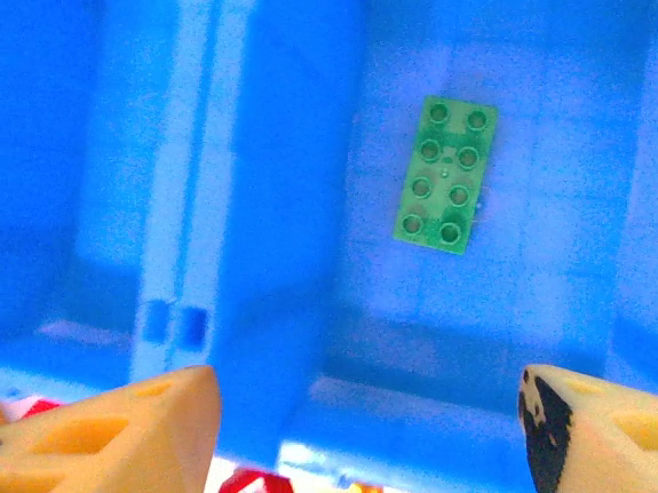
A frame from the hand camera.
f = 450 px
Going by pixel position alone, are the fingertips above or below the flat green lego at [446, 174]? below
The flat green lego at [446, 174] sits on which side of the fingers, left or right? right
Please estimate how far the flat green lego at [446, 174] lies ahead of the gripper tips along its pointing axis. about 4.5 inches
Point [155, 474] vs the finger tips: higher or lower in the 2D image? lower
